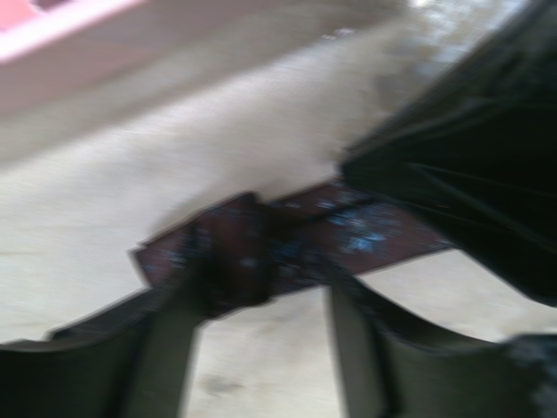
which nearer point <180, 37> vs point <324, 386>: point <180, 37>
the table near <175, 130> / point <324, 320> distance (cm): 12.5
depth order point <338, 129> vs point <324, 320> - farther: point <324, 320>
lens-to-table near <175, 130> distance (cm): 15.4
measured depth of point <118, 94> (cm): 14.9
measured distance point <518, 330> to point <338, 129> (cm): 15.3
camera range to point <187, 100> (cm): 15.0
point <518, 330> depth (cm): 18.8
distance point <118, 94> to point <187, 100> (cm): 3.1
